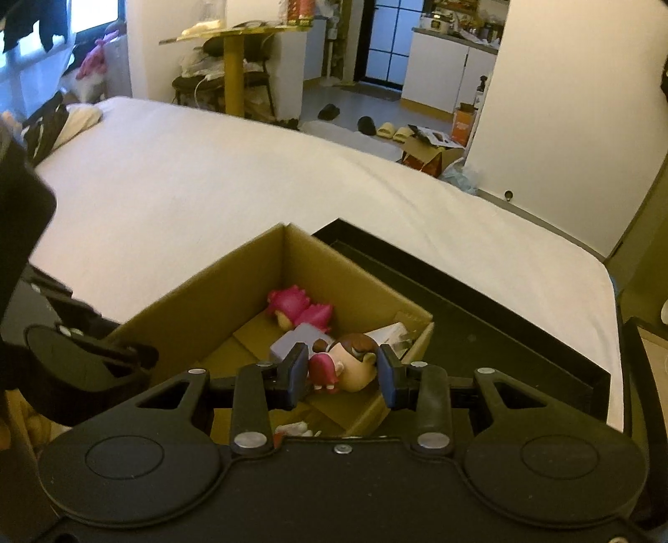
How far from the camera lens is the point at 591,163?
101.0cm

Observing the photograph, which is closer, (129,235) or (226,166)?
(129,235)

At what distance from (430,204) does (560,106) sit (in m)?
1.07

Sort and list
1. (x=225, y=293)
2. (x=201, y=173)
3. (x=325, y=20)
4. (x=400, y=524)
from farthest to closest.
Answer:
(x=325, y=20) > (x=201, y=173) > (x=225, y=293) > (x=400, y=524)

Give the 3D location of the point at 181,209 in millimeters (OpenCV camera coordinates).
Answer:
(-252, -100, 433)

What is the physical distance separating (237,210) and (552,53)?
4.437 ft

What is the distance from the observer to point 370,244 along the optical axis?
0.40 meters

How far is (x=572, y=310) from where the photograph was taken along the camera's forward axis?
1.204ft

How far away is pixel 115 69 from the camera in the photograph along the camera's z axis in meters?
1.30

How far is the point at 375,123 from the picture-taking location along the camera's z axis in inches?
77.43

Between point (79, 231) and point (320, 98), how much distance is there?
2.38 m

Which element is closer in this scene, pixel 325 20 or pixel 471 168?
pixel 471 168

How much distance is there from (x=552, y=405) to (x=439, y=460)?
0.117 ft

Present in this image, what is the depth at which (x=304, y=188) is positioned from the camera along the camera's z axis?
1.650 ft

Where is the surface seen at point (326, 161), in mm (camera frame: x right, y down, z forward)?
(-34, -218, 576)

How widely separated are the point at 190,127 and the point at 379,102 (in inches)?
85.86

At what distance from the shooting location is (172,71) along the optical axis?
1.26 m

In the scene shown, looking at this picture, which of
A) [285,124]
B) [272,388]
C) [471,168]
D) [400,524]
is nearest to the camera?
[400,524]

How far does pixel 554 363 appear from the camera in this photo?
1.007 feet

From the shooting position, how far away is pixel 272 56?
4.584ft

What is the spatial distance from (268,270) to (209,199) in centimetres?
25.6

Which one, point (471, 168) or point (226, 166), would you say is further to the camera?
point (471, 168)

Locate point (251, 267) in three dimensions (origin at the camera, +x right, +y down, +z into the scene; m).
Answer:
(-0.079, -0.006, 0.261)
